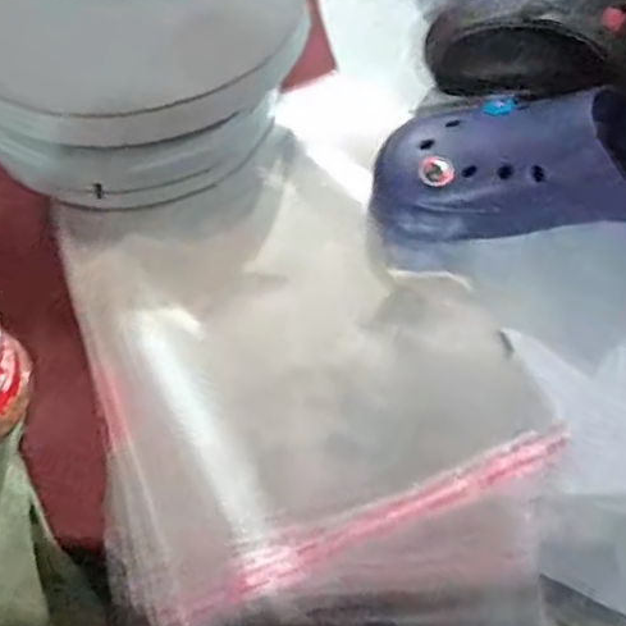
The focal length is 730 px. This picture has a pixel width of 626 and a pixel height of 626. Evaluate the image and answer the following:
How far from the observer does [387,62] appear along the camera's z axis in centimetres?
70.8

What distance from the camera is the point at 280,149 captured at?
654mm

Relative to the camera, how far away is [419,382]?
1.922 feet

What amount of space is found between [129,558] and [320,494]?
138 millimetres

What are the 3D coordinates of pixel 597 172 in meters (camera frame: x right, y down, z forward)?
(0.210, -0.110, 0.562)

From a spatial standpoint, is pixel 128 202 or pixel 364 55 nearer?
pixel 128 202

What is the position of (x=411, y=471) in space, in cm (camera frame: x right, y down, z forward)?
(6.7, 10.7, 56.0)

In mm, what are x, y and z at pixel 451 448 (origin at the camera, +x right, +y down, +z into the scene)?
(96, 92, 566)

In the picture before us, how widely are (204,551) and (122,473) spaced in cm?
8.0

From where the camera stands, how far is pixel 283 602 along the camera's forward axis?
519 millimetres

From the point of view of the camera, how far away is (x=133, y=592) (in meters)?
0.518

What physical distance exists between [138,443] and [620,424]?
1.144ft

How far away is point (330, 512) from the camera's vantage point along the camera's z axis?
548 millimetres

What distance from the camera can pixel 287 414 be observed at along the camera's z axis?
0.577 meters

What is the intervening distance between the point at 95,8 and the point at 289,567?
1.520 ft

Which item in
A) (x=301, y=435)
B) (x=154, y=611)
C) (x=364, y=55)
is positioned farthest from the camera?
(x=364, y=55)

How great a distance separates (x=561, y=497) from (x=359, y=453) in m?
0.142

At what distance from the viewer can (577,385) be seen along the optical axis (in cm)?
57.4

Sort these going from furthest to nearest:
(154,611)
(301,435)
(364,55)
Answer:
(364,55) > (301,435) > (154,611)

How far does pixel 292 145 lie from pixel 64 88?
0.693ft

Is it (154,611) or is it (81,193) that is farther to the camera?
(81,193)

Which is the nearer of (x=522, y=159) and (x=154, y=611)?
(x=154, y=611)

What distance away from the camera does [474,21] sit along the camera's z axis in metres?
0.627
